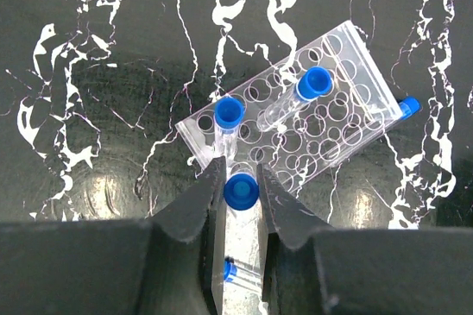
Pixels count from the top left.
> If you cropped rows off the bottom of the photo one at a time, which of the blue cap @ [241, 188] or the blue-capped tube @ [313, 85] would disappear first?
the blue cap
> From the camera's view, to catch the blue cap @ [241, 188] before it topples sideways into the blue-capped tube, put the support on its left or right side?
right
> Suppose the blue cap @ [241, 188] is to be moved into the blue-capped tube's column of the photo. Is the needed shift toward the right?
yes
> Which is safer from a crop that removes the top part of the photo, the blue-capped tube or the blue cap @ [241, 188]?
the blue cap
